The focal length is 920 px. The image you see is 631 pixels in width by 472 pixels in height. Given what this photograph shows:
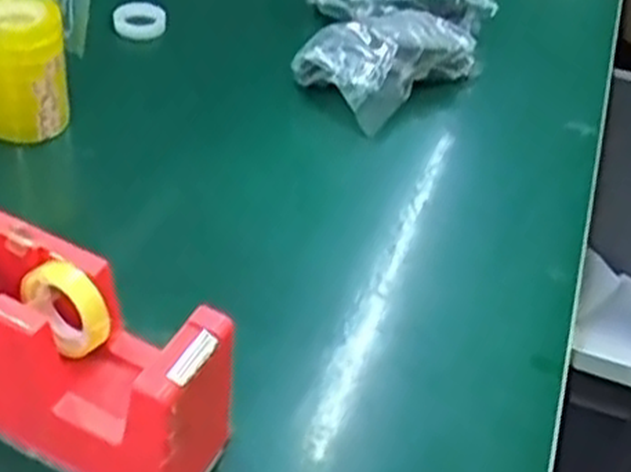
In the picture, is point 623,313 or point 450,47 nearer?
point 450,47

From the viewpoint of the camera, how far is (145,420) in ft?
1.095

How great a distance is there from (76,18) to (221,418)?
0.860ft

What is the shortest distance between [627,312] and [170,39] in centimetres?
56.7

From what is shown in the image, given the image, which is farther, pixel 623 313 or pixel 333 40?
pixel 623 313

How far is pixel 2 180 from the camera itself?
570 mm

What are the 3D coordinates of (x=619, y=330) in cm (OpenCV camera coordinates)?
(33.8, 10.5, 102.7)

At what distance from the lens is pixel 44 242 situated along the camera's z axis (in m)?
0.374

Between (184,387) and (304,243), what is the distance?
445 mm

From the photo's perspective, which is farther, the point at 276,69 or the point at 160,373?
the point at 276,69

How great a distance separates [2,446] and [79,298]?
7.9 cm

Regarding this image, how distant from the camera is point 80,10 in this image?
517 millimetres

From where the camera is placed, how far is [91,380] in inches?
14.86

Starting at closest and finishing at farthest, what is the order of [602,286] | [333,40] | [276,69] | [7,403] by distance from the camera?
1. [7,403]
2. [333,40]
3. [276,69]
4. [602,286]

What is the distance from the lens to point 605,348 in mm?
1051

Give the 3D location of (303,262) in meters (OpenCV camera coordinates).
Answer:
(-0.011, 0.023, 0.786)

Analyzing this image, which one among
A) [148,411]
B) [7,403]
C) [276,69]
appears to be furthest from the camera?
[276,69]

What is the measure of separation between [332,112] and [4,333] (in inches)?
12.77

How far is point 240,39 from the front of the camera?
2.493 feet

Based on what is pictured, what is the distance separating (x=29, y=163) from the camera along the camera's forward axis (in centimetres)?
56.9

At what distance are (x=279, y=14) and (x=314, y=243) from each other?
0.615 feet

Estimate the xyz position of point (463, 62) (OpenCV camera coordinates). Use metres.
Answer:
(0.105, -0.123, 0.657)

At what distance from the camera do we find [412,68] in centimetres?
62.2
